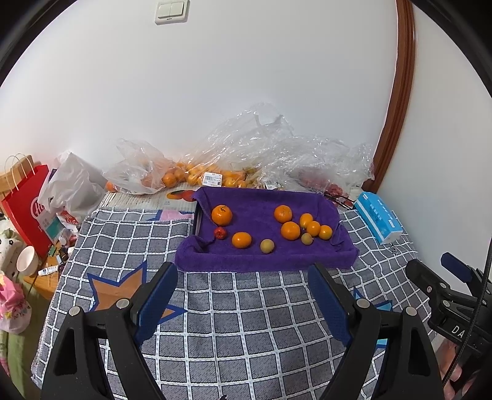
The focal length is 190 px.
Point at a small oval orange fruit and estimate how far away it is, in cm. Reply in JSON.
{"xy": [289, 231], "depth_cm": 37.7}
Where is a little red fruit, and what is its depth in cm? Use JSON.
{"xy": [219, 232], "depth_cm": 36.0}
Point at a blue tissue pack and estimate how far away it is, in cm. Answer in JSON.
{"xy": [383, 224], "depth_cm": 38.9}
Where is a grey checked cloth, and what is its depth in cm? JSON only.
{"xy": [251, 335], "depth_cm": 23.3}
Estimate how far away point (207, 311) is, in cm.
25.6
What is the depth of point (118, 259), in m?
0.300
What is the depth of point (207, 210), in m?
0.409
